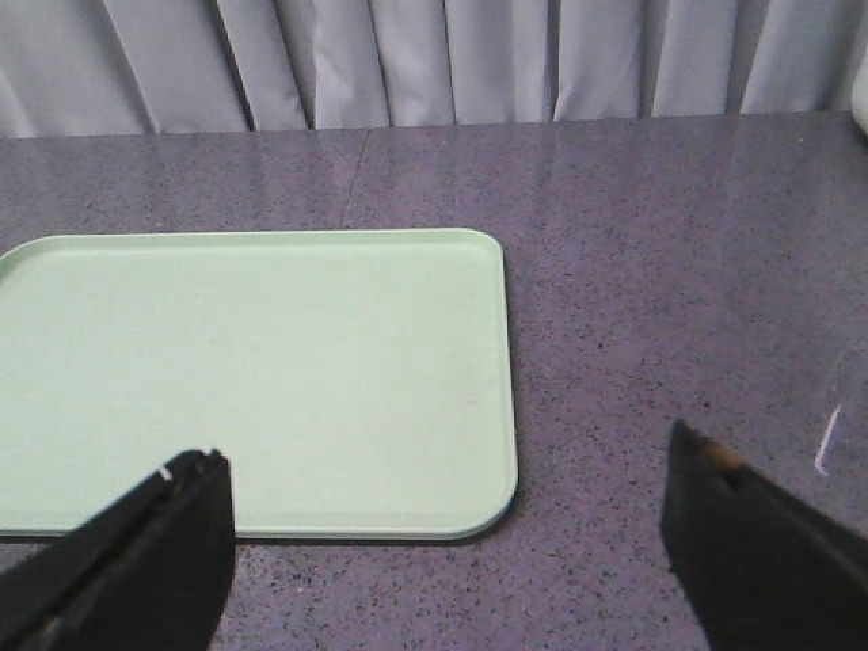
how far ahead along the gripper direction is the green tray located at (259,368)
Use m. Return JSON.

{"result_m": 0.266}

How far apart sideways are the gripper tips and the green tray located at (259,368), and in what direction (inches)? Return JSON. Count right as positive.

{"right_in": -4.2}

